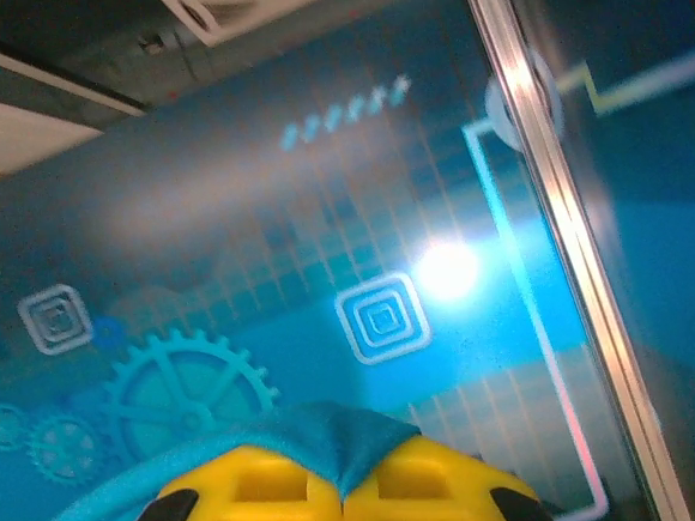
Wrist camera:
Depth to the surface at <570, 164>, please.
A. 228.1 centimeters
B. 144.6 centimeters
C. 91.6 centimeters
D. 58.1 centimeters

D

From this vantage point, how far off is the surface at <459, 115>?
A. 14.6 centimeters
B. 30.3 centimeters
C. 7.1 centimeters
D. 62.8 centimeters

D

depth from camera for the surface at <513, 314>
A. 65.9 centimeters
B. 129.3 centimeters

A

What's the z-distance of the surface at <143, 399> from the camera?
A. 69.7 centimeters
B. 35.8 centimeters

A

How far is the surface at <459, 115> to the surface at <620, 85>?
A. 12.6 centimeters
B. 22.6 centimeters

B

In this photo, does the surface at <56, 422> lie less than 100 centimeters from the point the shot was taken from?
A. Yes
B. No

A

